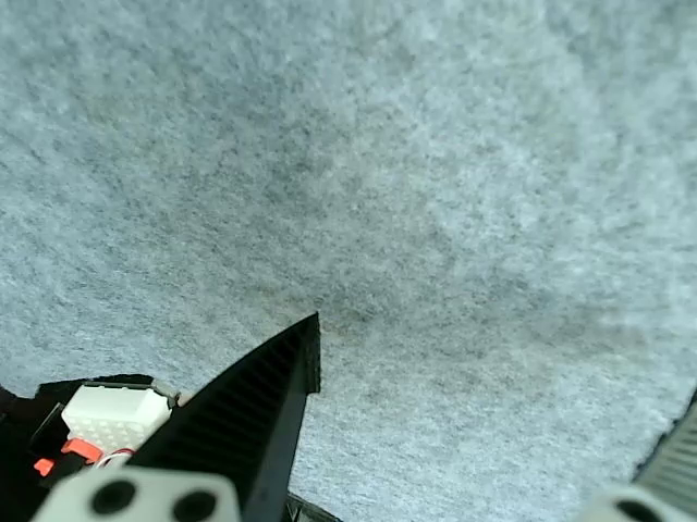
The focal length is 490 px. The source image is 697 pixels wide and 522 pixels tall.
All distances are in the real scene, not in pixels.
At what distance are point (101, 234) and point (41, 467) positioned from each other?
177mm

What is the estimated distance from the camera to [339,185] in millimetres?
114

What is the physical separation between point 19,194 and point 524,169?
14.2 centimetres

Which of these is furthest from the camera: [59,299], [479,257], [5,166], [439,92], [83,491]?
[59,299]

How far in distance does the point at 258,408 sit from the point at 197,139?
0.204 ft

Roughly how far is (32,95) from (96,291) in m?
0.079

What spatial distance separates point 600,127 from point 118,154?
11.0 cm

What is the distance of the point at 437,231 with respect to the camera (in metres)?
0.116

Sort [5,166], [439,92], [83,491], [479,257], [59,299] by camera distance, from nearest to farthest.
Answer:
[83,491], [439,92], [479,257], [5,166], [59,299]

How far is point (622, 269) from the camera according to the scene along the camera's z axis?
11.1 centimetres

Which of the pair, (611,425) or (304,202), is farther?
(611,425)

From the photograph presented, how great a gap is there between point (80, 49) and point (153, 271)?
73 mm

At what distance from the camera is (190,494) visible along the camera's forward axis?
72 millimetres

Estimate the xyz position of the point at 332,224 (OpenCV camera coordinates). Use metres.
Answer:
(-0.004, -0.009, 0.123)

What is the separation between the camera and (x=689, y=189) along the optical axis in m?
0.093

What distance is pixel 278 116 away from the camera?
0.342ft

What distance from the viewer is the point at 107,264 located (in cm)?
16.2

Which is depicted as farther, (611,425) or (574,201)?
(611,425)

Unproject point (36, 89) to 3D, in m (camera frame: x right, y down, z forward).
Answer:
(-0.074, -0.041, 0.116)

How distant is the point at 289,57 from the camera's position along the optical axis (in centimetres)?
9.4

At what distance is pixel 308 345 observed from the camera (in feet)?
0.403

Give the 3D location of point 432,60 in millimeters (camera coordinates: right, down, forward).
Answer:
(15, -36, 88)

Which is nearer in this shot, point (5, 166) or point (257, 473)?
point (257, 473)
